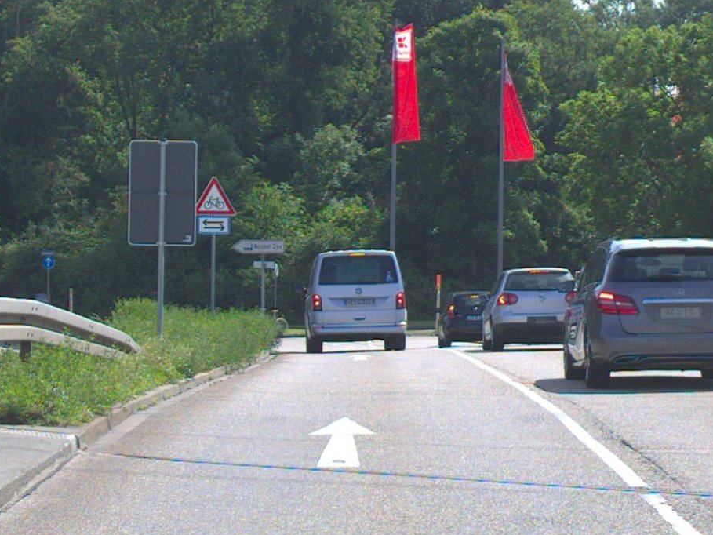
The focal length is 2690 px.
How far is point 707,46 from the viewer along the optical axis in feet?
233

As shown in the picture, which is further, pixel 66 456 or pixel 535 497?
pixel 66 456

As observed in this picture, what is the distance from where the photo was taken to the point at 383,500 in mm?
15177

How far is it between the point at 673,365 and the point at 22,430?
9.09 meters

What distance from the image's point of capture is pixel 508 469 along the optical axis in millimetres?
17264

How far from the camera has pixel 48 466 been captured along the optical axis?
16.0 metres

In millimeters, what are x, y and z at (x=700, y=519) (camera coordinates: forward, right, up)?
(14168, 1813, -1321)

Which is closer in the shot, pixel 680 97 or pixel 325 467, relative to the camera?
pixel 325 467

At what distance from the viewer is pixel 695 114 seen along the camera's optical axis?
6903 cm

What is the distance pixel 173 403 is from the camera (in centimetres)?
2390

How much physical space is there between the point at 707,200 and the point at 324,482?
51539 mm

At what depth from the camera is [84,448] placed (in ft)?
57.3

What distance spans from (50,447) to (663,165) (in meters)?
55.6

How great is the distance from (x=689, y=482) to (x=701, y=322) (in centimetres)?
958

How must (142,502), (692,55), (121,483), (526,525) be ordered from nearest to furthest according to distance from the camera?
1. (526,525)
2. (142,502)
3. (121,483)
4. (692,55)

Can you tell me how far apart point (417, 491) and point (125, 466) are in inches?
97.4

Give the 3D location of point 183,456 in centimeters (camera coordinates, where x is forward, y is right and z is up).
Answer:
(1810, -116, -126)

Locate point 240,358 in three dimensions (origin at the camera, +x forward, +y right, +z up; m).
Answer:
(33.35, -1.44, -1.12)

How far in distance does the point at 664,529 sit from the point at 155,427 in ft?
25.4

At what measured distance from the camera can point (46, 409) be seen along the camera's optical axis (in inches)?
732

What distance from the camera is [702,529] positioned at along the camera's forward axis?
13.8 m

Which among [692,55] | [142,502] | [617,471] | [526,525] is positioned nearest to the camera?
[526,525]

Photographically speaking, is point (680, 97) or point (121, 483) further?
point (680, 97)
